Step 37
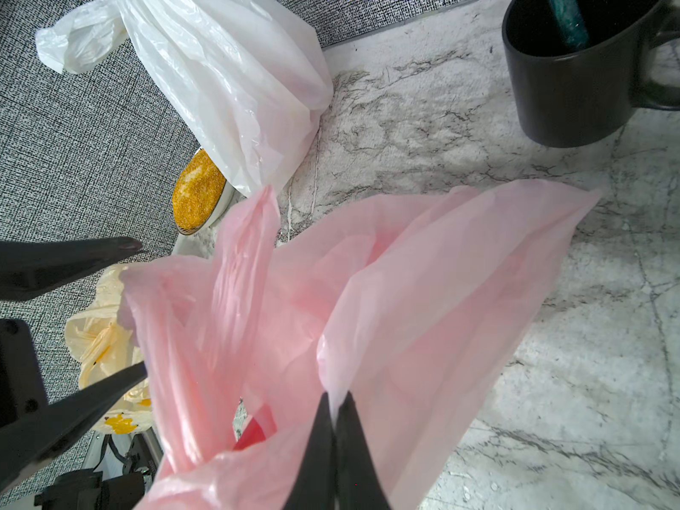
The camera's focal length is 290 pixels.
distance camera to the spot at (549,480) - 20.3cm
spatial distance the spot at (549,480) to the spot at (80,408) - 28.3cm
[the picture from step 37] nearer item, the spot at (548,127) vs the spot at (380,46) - the spot at (548,127)
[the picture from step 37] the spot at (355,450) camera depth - 6.9cm
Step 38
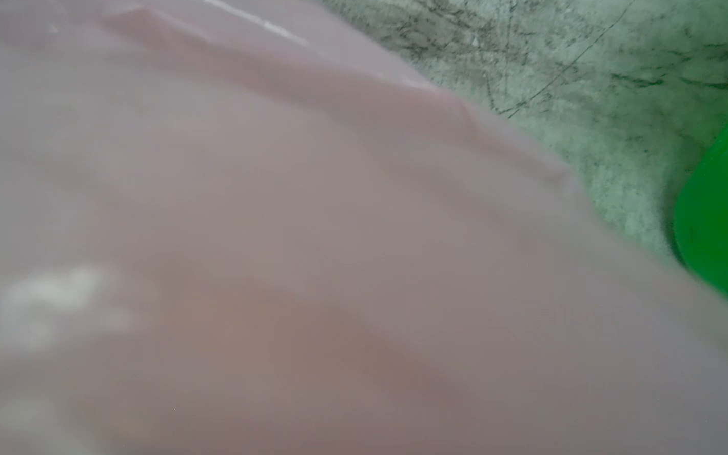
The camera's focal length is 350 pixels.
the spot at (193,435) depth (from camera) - 14.3cm
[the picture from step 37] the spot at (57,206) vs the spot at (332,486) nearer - the spot at (332,486)
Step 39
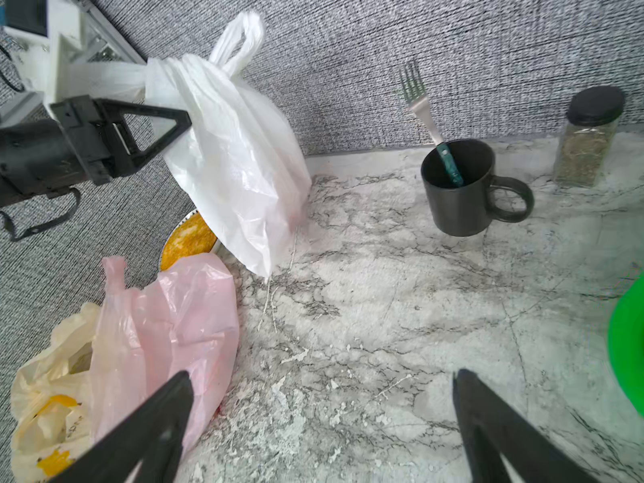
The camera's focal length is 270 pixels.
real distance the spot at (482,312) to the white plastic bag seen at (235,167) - 33.2cm
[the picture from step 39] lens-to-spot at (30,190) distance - 23.6cm
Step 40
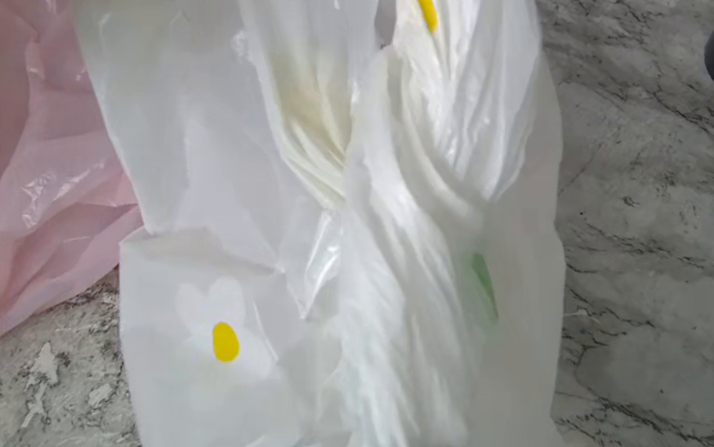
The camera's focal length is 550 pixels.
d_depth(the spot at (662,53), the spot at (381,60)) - 28.0cm
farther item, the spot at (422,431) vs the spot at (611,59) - the spot at (611,59)
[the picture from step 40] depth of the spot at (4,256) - 32.8cm
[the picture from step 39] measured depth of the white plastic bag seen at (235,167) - 30.0cm
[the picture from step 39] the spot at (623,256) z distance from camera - 29.2cm
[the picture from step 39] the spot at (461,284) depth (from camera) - 35.7cm
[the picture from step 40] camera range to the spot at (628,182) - 35.4cm
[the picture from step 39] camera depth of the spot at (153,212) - 78.1cm
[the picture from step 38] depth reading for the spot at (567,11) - 21.2cm
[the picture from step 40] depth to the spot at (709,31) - 39.5cm
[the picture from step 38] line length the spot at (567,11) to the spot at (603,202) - 10.7cm
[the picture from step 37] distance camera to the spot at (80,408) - 12.6cm
